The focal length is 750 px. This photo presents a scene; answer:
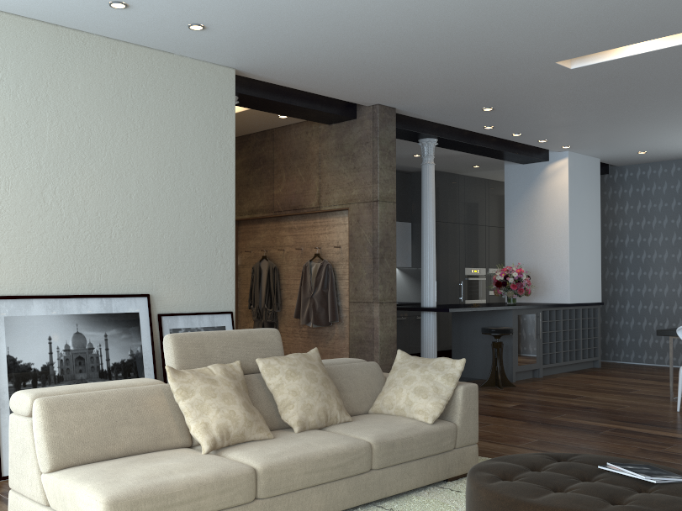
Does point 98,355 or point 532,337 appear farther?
point 532,337

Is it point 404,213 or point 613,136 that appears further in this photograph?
point 404,213

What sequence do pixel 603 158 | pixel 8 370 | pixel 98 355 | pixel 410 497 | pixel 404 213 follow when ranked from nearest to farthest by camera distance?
pixel 410 497, pixel 8 370, pixel 98 355, pixel 603 158, pixel 404 213

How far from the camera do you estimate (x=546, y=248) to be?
410 inches

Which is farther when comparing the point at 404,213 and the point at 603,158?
the point at 404,213

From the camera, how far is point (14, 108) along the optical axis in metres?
4.84

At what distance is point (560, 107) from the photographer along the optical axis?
25.2 feet

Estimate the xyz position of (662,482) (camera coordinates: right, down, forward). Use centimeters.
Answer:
(135, 96, 320)

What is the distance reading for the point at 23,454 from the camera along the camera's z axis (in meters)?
3.42

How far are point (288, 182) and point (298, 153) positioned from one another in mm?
353

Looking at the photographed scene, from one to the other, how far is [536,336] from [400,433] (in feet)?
19.1

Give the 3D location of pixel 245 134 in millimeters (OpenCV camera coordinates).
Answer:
(-1135, -1449, 8873)

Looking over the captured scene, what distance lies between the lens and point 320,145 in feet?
26.3

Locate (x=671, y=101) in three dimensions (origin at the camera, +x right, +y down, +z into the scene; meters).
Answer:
(3.24, -1.51, 7.49)

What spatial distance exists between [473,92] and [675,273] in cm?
562

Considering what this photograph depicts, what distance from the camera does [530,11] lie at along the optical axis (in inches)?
196

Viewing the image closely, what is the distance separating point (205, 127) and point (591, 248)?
664cm

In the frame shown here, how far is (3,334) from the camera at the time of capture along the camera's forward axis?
4688mm

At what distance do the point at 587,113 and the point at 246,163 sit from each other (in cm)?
384

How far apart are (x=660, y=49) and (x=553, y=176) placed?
460cm

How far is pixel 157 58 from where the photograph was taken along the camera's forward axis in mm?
5639

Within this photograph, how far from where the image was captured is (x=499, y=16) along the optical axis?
5053mm

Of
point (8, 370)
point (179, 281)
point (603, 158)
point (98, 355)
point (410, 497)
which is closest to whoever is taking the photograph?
point (410, 497)
